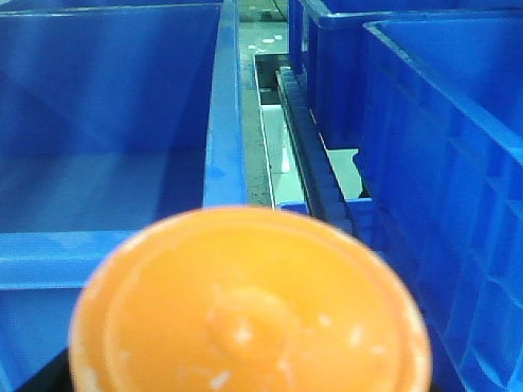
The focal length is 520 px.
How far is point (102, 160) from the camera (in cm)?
63.0
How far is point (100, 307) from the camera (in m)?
0.078
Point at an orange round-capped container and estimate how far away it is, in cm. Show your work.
Position in the image: (249, 346)
Edges: (69, 355), (430, 355)
Apparent size = 430 - 69 = 361 px
Actual size ≈ 5.2 cm
Depth = focal length * actual size / apparent size = 520 * 5.2 / 361 = 7.5 cm
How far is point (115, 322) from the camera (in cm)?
7.5
